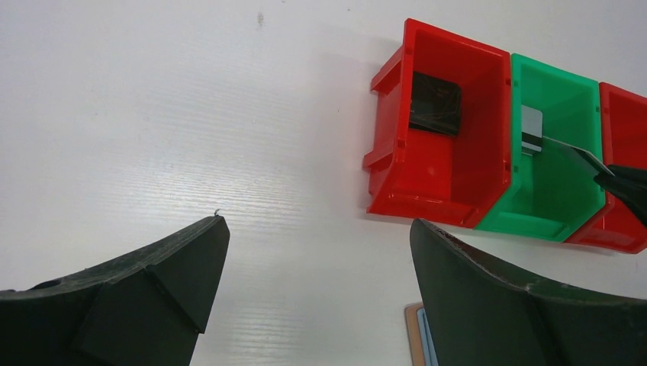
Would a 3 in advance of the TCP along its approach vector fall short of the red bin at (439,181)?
yes
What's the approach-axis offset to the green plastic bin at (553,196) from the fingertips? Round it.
Around 6 in to go.
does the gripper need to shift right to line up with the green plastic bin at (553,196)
yes
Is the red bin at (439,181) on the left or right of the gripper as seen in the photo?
It's right for the red bin at (439,181).
